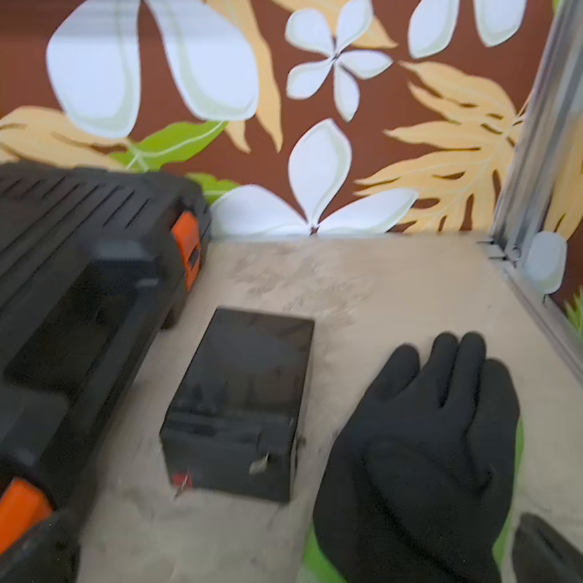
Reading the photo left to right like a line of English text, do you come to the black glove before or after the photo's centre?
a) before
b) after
b
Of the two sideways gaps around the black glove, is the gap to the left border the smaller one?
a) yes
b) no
b
